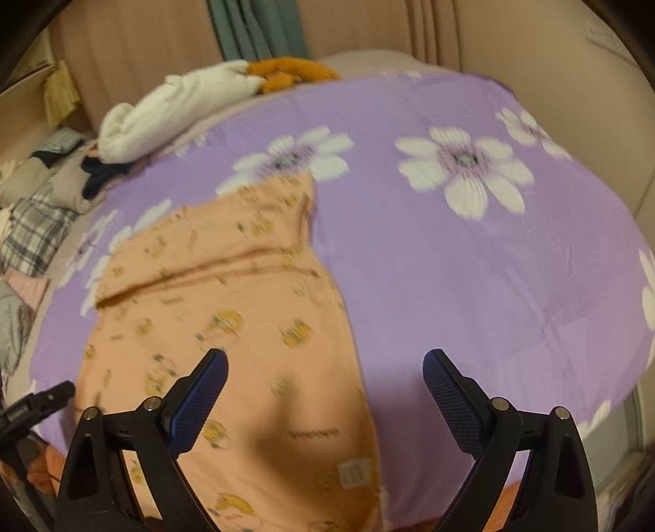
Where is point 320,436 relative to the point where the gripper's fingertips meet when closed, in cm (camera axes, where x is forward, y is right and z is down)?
(1.9, -0.5, 6.7)

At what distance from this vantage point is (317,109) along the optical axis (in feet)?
1.573

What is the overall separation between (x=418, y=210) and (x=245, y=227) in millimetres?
202

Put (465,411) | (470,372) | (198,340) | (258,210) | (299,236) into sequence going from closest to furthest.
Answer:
1. (465,411)
2. (470,372)
3. (198,340)
4. (299,236)
5. (258,210)

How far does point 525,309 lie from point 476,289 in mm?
52

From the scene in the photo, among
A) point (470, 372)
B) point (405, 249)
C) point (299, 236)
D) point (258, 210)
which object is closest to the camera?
point (470, 372)

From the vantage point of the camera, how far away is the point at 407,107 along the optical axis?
0.436m

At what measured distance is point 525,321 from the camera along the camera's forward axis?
164 mm

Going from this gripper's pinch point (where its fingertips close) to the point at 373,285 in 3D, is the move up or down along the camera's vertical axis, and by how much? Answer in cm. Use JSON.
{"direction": "up", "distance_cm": 3.4}

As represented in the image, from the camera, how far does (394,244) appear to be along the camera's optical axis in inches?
9.40

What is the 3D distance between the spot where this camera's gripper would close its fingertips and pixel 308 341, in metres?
0.064

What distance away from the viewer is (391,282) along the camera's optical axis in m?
0.214

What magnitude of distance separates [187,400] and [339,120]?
54.8 centimetres

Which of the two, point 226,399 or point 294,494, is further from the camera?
point 226,399

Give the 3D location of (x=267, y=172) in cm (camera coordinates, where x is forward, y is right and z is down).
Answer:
(38.3, -9.8, -18.0)

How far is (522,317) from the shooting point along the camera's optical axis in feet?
0.547

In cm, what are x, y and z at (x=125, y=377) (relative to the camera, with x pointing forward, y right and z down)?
(19.2, -21.4, 10.1)

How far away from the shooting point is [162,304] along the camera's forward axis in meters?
0.245

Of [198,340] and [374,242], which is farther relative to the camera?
[374,242]

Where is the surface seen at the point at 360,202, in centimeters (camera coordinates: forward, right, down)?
(28.6, 3.9, -9.3)

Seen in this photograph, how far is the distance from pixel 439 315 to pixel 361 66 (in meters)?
0.969

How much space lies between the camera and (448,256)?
8.60 inches

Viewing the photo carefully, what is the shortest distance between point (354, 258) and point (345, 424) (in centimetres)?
14.6

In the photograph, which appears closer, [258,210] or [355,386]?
[355,386]

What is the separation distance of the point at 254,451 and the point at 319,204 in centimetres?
26.8

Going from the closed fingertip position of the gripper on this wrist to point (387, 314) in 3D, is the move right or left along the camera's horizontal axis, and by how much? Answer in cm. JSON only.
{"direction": "right", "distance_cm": 4.7}

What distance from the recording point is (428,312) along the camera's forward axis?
0.190 m
